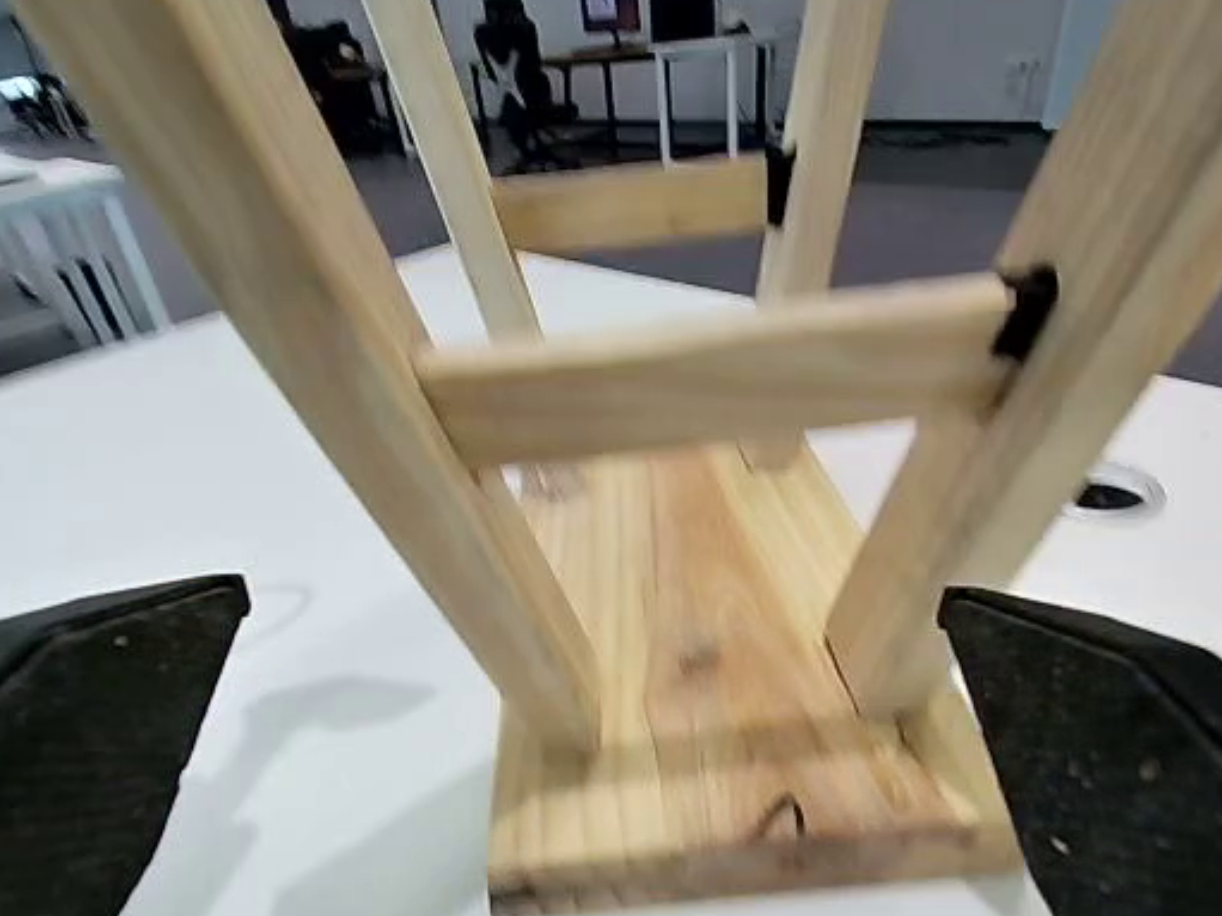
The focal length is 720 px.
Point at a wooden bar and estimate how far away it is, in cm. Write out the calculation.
Pixel: (902, 347)
Edge pixels: (433, 408), (991, 340)
Span in pixels = √((991 - 433)² + (408 - 340)²) = 562 px
True span ≈ 9.5 cm
Distance = focal length × true span / span in pixels = 720 × 9.5 / 562 = 12.2 cm
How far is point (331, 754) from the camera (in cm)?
24.1
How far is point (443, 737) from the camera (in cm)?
24.1
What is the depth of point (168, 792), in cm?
8.3
